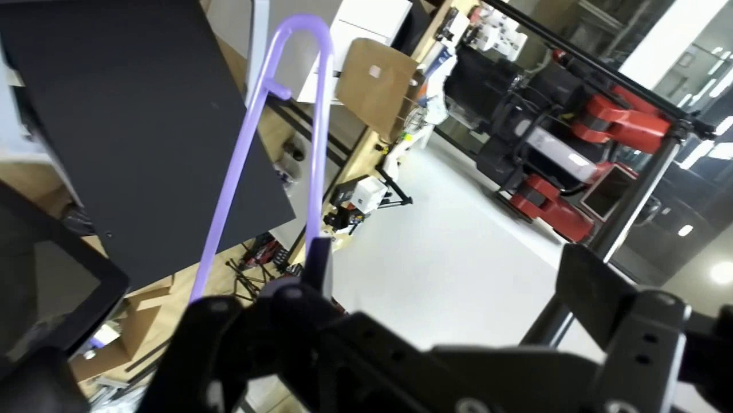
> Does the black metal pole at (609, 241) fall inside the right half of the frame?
yes
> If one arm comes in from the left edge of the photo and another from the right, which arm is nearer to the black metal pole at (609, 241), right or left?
right
